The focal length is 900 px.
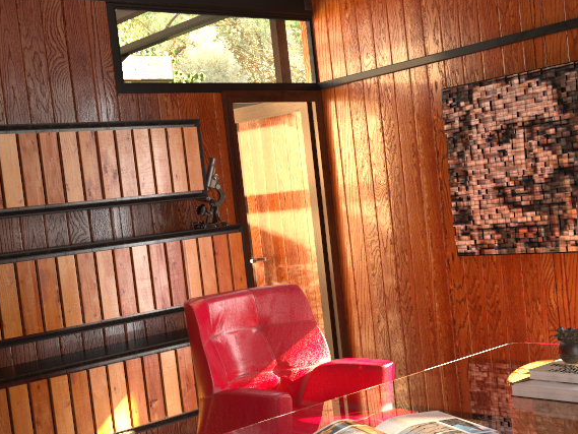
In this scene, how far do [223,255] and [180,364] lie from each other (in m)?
0.59

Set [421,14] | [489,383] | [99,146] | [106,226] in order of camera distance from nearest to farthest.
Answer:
[489,383] → [99,146] → [106,226] → [421,14]

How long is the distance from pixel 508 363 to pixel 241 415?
0.97m

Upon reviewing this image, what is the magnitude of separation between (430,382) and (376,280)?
2.24 meters

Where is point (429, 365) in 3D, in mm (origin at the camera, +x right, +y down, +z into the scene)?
(783, 828, 4997)

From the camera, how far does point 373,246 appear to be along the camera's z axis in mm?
5236

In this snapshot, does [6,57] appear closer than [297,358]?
No

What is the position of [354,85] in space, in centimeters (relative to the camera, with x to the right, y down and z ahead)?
(37, -75, 523)

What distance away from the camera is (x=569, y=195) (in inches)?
164

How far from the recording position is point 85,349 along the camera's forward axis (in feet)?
14.2

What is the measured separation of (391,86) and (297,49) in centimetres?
68

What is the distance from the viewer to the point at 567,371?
265 centimetres

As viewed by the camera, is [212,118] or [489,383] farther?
[212,118]

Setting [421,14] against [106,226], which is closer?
[106,226]

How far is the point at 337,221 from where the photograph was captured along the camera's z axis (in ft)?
17.8

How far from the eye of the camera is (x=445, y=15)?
4700 mm

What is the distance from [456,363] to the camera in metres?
3.29

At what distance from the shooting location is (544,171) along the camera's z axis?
4.28 meters

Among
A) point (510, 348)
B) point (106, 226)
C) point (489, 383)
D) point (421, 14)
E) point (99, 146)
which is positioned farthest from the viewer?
point (421, 14)

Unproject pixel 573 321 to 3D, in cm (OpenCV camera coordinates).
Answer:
(136, 50, 429)

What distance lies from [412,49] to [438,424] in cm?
290

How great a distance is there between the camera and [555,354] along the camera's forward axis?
10.7ft

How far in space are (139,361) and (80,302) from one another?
15.7 inches
